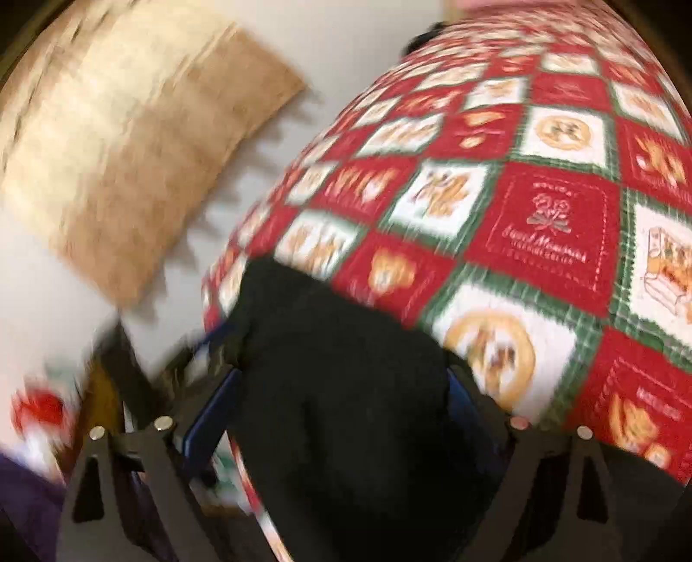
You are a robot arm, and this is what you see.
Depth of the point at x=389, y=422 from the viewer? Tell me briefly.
Somewhere near 11.6 centimetres.
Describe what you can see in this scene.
A tilted view shows a surface covered in red and white patchwork-patterned fabric with green borders and teddy bear pictures. A dark piece of cloth lies across it, with the gripper's dark fingers in front. To the left are a pale wall with a tan, woven-looking panel and some blurry clutter below.
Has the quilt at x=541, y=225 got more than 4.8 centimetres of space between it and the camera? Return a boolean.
True
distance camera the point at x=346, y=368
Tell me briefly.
Approximately 14.9 centimetres.
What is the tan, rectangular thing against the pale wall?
A woven-looking panel, possibly a blind
